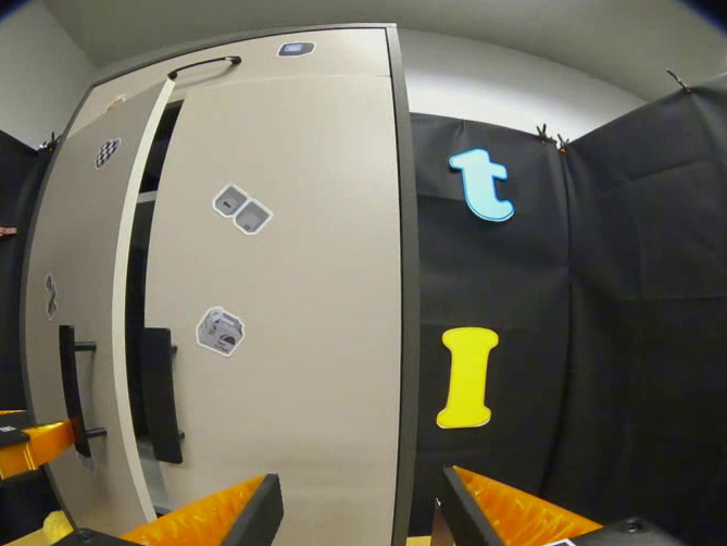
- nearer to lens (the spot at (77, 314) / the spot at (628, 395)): the spot at (77, 314)
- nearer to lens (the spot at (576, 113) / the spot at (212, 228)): the spot at (212, 228)
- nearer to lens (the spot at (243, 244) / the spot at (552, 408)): the spot at (243, 244)
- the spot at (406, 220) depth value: 33.3 cm
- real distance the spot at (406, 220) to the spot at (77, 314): 32.6 cm
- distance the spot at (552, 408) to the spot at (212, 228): 111.9 cm
